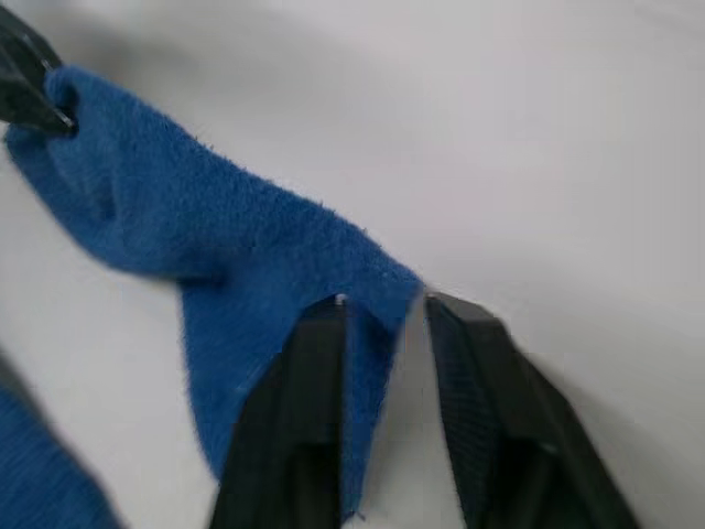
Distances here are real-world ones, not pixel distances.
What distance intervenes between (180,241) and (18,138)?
4.05 inches

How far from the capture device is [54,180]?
0.165m

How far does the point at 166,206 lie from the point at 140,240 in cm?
2.1

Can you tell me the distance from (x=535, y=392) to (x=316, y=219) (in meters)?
0.068

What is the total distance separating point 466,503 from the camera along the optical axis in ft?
0.240

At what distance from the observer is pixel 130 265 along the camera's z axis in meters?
0.149

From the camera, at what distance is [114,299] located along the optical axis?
0.156 metres

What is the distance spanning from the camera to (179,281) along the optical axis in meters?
0.146

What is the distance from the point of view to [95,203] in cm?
15.3

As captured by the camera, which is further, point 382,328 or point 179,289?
point 179,289

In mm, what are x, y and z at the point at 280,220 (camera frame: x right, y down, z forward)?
(-19, -11, 115)

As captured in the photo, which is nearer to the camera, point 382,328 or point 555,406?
point 555,406

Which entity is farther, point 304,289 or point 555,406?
point 304,289

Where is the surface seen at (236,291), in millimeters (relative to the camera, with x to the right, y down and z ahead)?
(-34, 9, 129)

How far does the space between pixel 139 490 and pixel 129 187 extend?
0.310 ft

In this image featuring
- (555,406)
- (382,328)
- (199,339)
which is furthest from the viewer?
(199,339)

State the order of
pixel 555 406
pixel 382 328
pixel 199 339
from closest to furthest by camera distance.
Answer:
1. pixel 555 406
2. pixel 382 328
3. pixel 199 339

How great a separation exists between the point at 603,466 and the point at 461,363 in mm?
25

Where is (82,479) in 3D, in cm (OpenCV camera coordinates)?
(-8.5, 6.9, 13.5)

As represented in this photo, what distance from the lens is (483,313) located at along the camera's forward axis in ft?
0.272

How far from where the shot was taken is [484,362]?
0.069m

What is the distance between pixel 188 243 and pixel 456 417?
0.090 meters

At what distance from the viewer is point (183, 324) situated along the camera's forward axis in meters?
0.139
